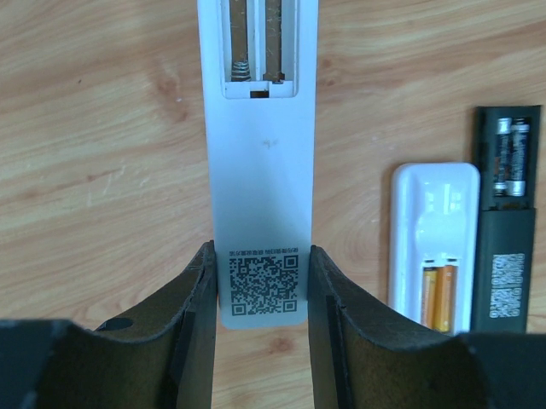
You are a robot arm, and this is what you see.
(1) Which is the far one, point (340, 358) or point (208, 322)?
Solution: Point (208, 322).
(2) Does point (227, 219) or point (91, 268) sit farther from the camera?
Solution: Point (91, 268).
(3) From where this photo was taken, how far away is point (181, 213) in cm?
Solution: 22.3 cm.
